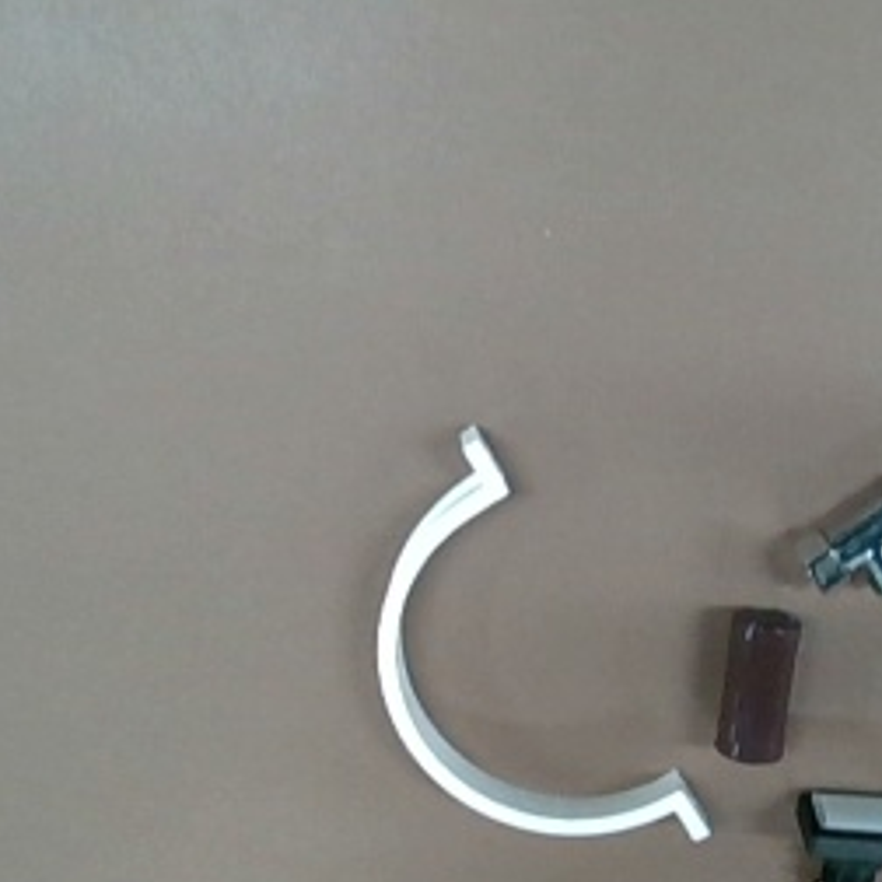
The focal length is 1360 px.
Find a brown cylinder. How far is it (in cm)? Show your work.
Location: (761, 635)
Edge pixels: (749, 762), (767, 609)
Apparent size = sqrt((767 - 749)^2 + (762 - 609)^2) = 154 px
Physical size ≈ 6.5 cm
Depth = focal length * physical size / apparent size = 1360 * 6.5 / 154 = 57.4 cm
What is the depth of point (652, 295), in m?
0.543
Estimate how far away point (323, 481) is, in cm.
55.4
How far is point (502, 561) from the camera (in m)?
0.567
